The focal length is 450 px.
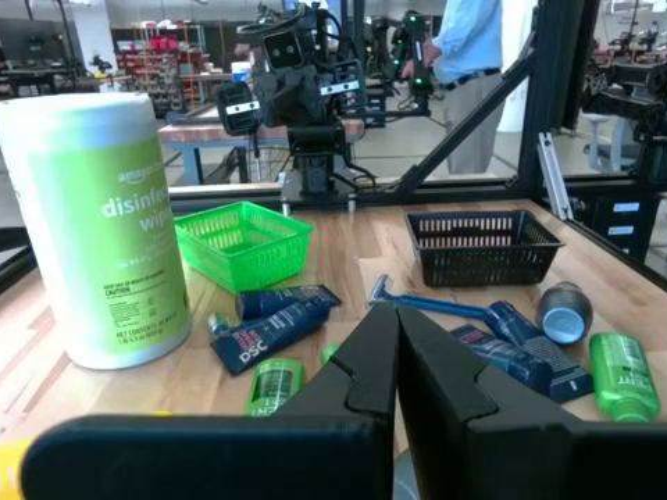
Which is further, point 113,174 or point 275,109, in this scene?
point 275,109

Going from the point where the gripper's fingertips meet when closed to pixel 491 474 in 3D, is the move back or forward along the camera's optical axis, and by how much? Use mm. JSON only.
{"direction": "back", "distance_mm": 59}

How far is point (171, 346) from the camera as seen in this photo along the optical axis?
0.41 m

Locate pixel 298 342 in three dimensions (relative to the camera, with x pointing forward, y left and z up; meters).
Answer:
(0.415, 0.032, -0.085)

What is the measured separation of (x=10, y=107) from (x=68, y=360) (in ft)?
0.71

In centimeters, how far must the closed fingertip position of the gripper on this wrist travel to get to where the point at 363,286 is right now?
40.4

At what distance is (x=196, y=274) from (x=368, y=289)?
214 millimetres

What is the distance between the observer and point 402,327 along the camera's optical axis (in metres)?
0.09

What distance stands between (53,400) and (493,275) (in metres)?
0.43

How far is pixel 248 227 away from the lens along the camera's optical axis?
2.104 feet

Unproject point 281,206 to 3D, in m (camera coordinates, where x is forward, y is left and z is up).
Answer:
(0.786, 0.089, 0.075)

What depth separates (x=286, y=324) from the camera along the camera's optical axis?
40.8 cm

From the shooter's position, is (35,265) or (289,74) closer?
(289,74)

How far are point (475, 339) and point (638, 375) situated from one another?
121 mm

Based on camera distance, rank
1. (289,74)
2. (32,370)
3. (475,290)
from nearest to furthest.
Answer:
(32,370) < (475,290) < (289,74)

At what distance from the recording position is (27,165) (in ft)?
1.04

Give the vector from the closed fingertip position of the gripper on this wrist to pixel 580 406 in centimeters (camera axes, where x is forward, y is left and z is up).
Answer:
(21.3, -16.8, -9.6)

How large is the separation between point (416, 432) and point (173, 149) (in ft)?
6.37

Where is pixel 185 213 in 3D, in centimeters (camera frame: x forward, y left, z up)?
(76.8, 24.8, 6.2)

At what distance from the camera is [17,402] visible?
359 millimetres

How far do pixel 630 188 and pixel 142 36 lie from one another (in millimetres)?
4423

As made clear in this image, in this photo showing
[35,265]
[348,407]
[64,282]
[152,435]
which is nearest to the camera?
[152,435]

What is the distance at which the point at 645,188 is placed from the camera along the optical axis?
789 millimetres

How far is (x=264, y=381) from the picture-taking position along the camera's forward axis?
33.1cm

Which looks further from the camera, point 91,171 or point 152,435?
point 91,171

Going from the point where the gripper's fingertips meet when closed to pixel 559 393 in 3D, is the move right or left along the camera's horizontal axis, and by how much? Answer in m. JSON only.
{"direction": "right", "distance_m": 0.156}

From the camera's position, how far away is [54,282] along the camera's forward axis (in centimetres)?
36.1
